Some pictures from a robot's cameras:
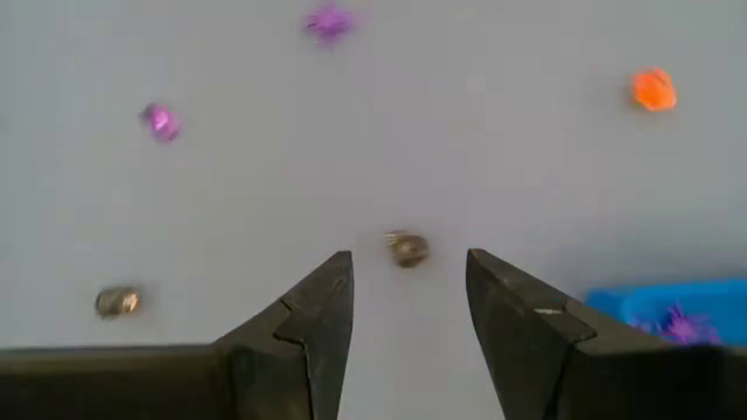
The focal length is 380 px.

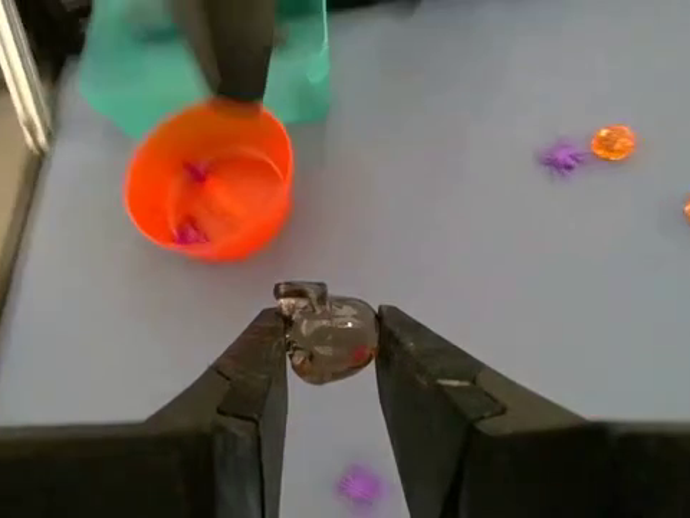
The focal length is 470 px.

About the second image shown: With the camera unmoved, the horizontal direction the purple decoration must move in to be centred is left.
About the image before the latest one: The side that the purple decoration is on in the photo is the left.
